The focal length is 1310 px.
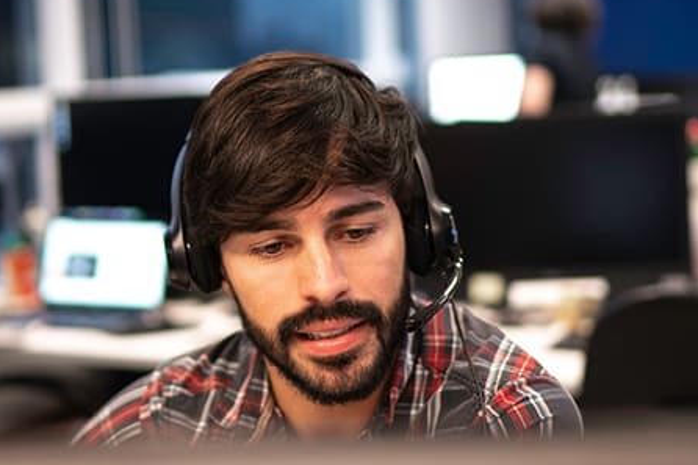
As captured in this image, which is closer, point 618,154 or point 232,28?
point 618,154

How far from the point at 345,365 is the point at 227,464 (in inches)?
32.2

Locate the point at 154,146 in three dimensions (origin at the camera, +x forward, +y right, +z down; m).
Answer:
(3.28, -0.49, -0.22)

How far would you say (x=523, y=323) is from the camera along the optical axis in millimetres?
3153

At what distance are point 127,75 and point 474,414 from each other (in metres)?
4.19

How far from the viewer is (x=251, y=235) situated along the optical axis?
1.23 metres

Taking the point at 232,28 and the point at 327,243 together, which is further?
the point at 232,28

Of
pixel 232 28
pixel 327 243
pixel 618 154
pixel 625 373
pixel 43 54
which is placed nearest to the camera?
pixel 327 243

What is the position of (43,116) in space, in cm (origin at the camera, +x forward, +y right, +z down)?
(442, -104, -39)

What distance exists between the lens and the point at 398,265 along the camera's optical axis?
1242 mm

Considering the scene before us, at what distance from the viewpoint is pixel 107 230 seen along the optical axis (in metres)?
3.32

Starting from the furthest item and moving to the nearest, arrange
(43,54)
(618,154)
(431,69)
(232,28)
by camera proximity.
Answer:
(232,28)
(431,69)
(43,54)
(618,154)

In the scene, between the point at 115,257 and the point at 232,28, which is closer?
the point at 115,257

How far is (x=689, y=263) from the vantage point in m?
3.13

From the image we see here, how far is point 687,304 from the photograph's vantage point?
223 centimetres

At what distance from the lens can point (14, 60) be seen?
466 cm

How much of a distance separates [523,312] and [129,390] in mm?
1930

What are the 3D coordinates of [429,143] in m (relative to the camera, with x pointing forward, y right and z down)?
(3.09, 0.19, -0.21)

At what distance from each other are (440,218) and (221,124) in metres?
0.24

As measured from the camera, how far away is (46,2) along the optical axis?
467cm

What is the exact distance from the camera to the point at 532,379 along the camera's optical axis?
1.25m

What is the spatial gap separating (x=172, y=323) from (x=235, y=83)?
2105 mm

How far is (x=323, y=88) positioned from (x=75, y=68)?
3657mm
